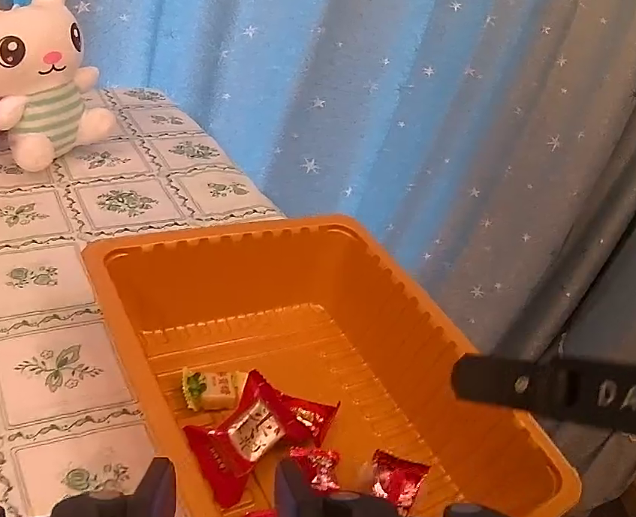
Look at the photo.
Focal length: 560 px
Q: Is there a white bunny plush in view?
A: Yes.
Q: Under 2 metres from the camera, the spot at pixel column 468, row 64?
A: Yes.
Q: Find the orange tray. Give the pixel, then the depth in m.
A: column 401, row 304, 0.39 metres
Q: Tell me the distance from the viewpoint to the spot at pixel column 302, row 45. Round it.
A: Close to 0.81 metres.
